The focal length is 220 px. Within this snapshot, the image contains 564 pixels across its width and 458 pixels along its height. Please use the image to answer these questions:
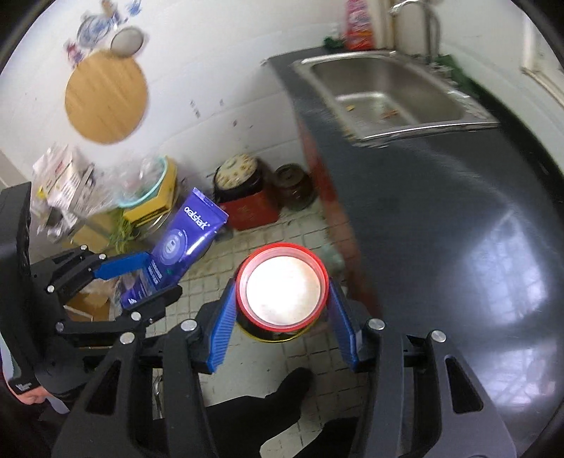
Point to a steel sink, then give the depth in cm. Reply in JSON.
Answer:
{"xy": [387, 95], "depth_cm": 57.6}

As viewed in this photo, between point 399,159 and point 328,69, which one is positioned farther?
point 328,69

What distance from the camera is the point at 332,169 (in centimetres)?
28.7

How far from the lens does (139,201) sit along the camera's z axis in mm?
782

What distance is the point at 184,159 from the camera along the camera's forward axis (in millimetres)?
1019

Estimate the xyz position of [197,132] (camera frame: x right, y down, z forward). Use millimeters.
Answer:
(-416, -477, 907)

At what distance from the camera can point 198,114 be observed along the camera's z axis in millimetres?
828

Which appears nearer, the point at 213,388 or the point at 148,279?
the point at 148,279

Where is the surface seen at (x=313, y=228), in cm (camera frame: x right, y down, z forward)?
(15.8, -1.4, 112.0)

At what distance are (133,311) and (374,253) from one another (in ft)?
0.746

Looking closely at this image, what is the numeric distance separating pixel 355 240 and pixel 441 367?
189mm

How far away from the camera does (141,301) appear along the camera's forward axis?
121 mm

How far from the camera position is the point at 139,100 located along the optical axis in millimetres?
656

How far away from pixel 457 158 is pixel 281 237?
95.0 cm

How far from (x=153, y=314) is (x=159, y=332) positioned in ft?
4.034

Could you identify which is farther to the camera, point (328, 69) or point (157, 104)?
point (157, 104)

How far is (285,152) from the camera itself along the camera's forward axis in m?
1.122

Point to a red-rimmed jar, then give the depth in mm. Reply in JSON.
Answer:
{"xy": [282, 286], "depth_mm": 120}

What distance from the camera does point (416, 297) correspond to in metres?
0.184

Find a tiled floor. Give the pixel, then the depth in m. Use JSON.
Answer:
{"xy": [218, 260], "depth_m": 1.160}
